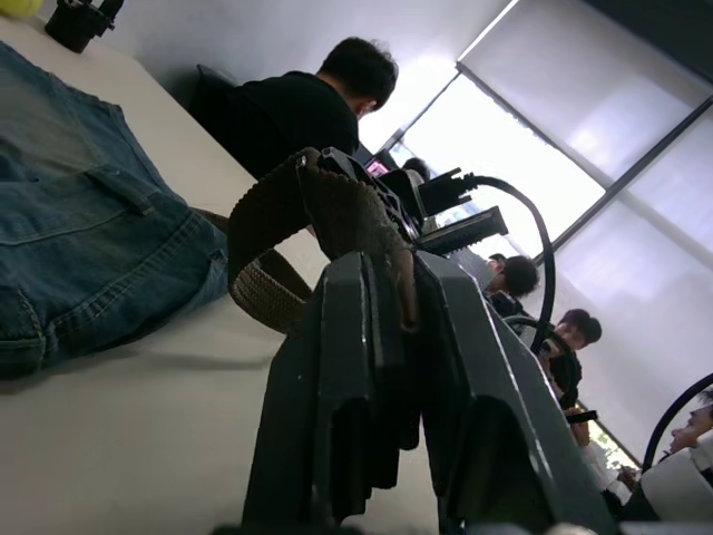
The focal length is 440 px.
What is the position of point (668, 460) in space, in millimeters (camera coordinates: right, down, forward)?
(215, 133, 293)

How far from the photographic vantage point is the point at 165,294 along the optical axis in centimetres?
28.9

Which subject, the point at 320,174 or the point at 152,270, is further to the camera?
the point at 152,270

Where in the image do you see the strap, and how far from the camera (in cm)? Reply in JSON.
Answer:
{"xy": [335, 213], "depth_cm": 11.4}

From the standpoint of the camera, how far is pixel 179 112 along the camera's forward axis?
29.81 inches

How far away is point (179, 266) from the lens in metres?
0.321

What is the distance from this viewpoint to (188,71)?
36.34 inches

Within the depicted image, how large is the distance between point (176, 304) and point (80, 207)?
9.9cm

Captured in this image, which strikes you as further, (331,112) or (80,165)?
(331,112)

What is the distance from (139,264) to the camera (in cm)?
29.8

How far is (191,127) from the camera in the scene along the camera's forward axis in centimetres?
74.0

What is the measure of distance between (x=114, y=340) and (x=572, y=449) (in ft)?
0.843

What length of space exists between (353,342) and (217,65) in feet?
3.565

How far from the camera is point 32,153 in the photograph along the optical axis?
0.332 m

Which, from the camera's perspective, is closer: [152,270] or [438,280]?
[438,280]

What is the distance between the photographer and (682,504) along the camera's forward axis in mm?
268

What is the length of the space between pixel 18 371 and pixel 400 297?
0.204m

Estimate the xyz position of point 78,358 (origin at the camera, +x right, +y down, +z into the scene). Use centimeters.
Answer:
(-14.5, 4.8, 22.8)
